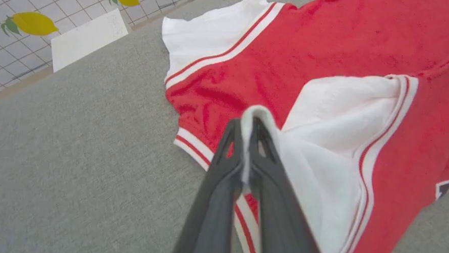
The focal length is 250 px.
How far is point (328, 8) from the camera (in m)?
0.271
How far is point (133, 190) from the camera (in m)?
0.202
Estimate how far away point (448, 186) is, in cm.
17.0
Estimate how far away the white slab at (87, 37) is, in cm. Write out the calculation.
Physical span ≈ 21.6 cm
Edges: (52, 55), (123, 20)
Span in pixels = √((123 − 52)² + (55 − 20)²) = 79 px
Distance = focal length × physical span / span in pixels = 250 × 21.6 / 79 = 68.4 cm
